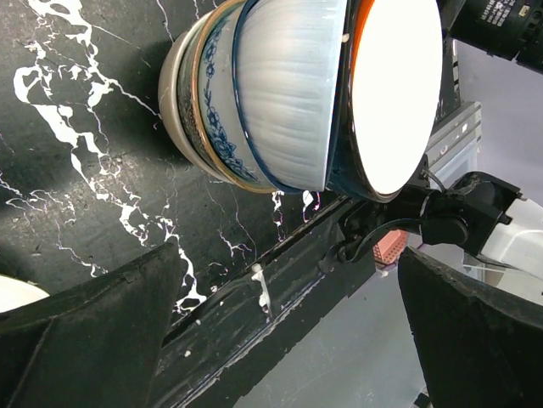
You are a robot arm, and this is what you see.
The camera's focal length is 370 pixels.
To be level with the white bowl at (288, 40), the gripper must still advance 7.7 cm.
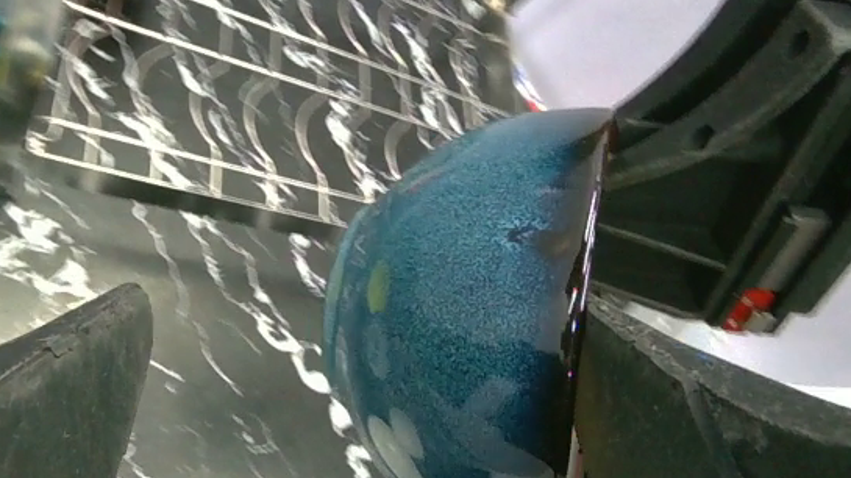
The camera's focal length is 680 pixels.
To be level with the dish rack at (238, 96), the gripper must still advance 31.7 cm.
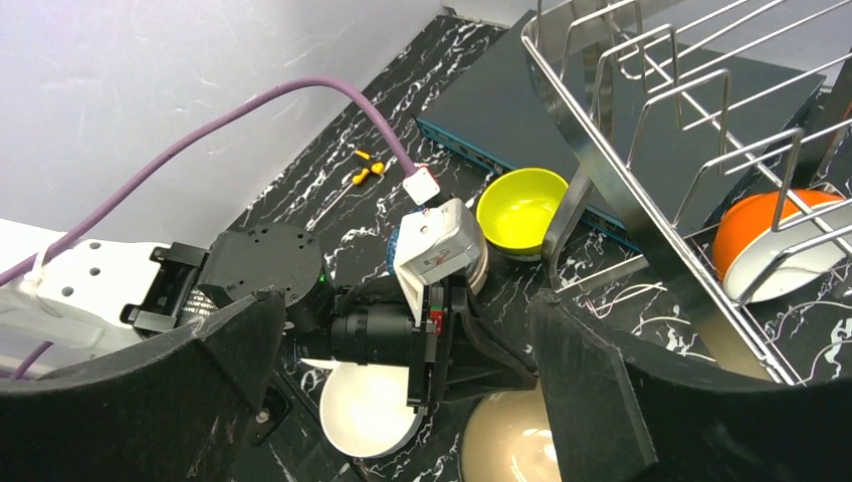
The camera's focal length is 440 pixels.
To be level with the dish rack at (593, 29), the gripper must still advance 13.0 cm.
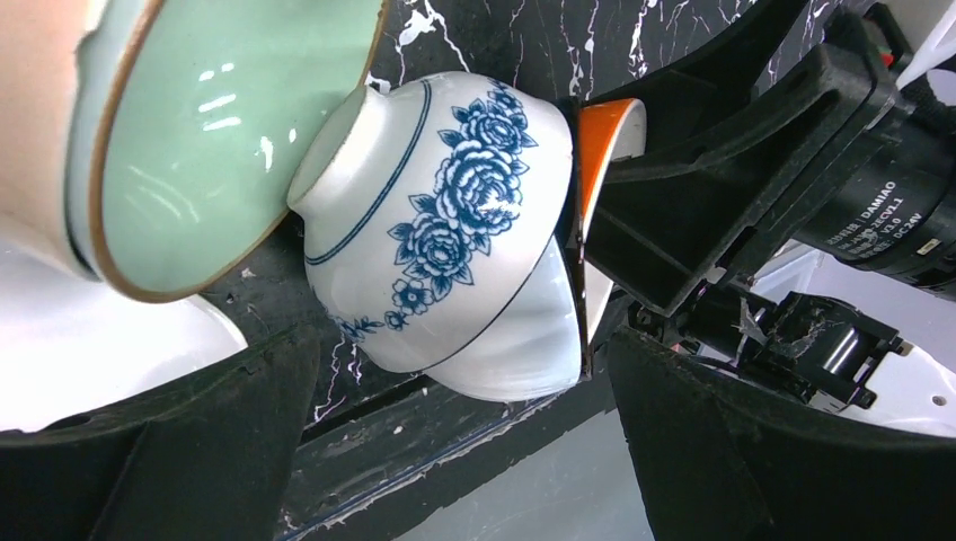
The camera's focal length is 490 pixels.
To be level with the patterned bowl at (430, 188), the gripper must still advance 2.9 cm.
